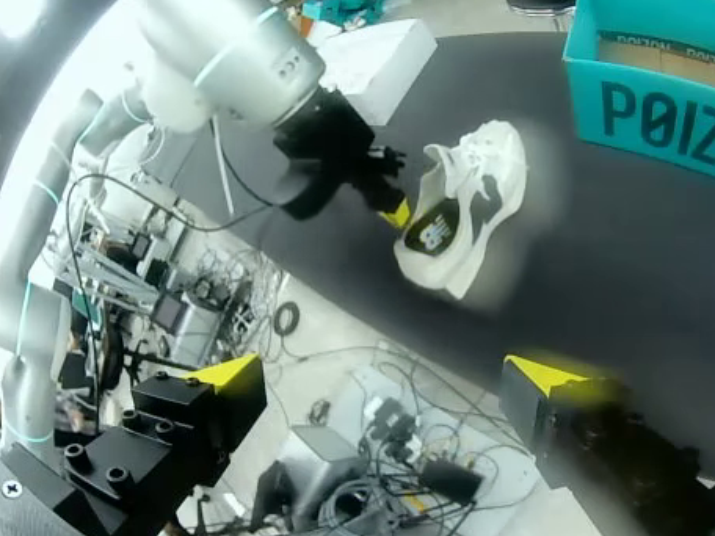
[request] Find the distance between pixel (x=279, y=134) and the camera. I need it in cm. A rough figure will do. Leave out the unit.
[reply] 28
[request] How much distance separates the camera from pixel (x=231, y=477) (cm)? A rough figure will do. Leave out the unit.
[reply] 166
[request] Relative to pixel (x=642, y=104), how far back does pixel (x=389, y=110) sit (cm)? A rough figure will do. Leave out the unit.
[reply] 41
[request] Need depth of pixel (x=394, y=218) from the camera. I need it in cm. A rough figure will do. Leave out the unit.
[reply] 38
